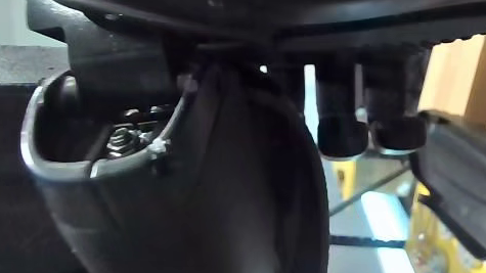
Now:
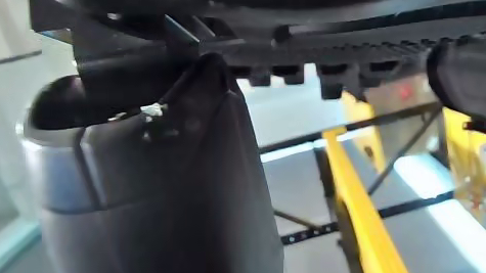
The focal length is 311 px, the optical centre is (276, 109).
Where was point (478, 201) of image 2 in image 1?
[423, 261]
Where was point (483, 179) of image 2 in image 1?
[435, 242]
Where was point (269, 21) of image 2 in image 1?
on the gripper
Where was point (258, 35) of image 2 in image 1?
on the gripper
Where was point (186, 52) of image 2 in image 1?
on the gripper
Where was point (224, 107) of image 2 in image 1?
on the gripper
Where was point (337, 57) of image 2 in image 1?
on the gripper
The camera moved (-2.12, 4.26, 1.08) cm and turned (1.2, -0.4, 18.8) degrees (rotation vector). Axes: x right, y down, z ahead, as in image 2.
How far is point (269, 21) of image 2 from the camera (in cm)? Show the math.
In image 1: it moves with the camera, so can't triangulate
Depth by eye ~ 6.2 cm
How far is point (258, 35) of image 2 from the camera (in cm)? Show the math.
In image 1: it moves with the camera, so can't triangulate
Depth by eye ~ 7.1 cm
